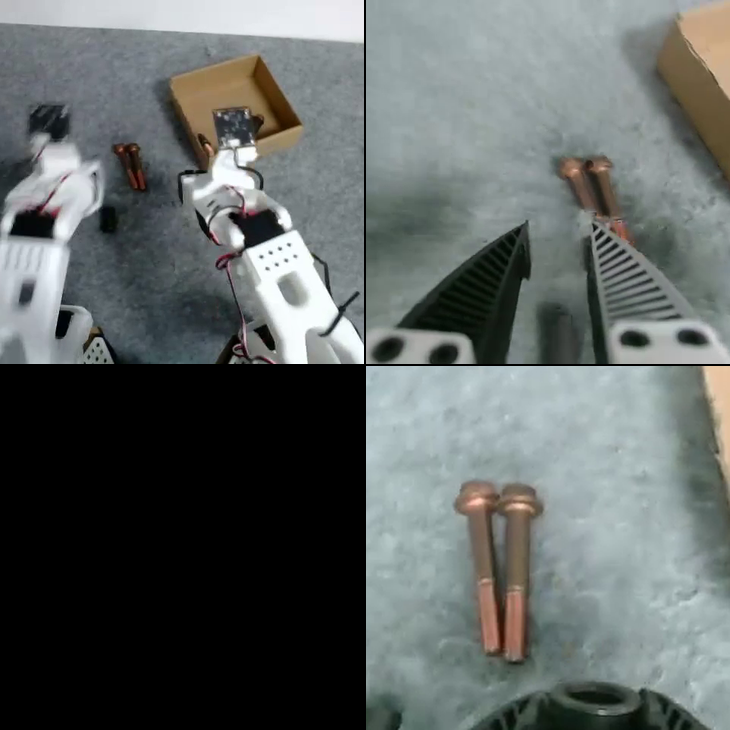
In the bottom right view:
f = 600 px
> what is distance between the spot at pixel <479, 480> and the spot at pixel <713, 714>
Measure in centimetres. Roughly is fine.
14cm
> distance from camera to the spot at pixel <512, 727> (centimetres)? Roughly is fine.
11cm
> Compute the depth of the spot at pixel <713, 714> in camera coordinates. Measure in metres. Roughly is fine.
0.21m
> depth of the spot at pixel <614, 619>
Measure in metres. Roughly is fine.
0.24m
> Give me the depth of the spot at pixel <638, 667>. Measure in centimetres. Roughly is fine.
23cm
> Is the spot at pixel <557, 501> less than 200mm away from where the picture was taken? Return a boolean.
false
